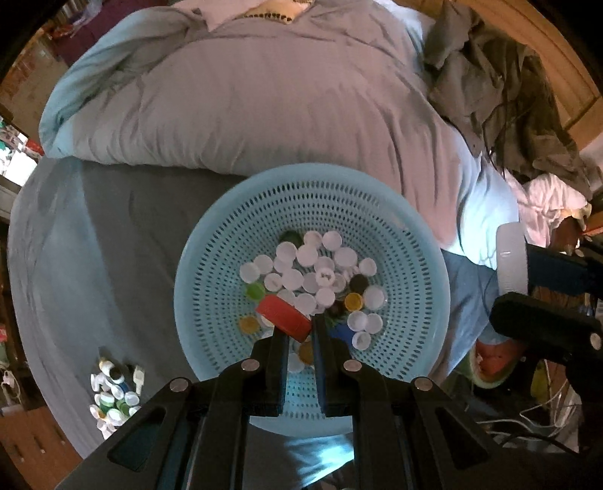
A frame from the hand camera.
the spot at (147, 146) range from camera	36cm
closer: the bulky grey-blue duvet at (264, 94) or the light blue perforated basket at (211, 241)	the light blue perforated basket
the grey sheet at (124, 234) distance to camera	39cm
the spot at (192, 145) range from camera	35cm
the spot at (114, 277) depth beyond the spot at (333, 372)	30cm
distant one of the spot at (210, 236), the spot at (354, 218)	the spot at (354, 218)
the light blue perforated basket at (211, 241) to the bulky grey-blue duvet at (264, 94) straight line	29cm
